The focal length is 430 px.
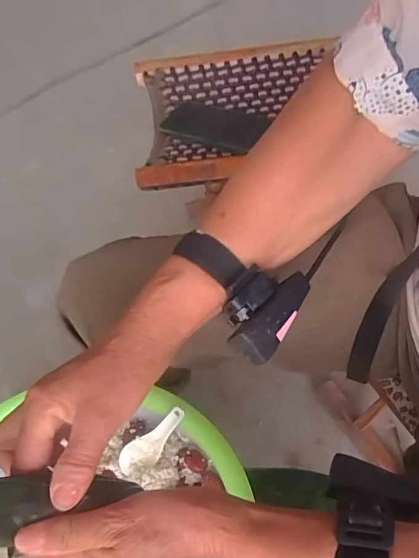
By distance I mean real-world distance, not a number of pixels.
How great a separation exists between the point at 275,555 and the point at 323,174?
25.2cm

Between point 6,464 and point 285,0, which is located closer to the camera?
point 6,464

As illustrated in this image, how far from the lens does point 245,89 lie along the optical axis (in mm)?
780

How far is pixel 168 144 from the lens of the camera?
2.436ft

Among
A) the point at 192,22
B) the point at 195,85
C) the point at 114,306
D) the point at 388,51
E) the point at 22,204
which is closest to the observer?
the point at 388,51

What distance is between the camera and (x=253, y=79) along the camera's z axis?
78.7cm

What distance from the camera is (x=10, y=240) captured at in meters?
1.288

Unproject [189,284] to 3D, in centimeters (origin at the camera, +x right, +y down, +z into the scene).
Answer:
(-1.0, 0.9, 30.3)

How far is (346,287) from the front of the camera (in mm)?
397

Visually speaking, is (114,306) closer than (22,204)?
Yes

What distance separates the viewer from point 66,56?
1.517 meters

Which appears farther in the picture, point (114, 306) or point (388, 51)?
point (114, 306)

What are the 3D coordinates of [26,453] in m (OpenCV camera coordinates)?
(-0.112, 0.113, 0.277)

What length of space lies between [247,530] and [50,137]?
4.875 feet

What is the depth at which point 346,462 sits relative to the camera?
0.959ft

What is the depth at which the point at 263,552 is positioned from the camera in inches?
9.02

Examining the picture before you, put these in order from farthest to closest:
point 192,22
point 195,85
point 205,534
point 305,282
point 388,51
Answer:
1. point 192,22
2. point 195,85
3. point 305,282
4. point 388,51
5. point 205,534

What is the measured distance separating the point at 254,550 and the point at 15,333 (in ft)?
3.061

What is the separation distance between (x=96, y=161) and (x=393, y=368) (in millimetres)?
1076

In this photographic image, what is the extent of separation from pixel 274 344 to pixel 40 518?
186mm

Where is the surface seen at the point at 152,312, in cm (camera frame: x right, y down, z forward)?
(-3.4, 2.7, 29.8)

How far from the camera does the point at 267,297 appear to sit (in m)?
0.307

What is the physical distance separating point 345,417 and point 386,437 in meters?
0.092
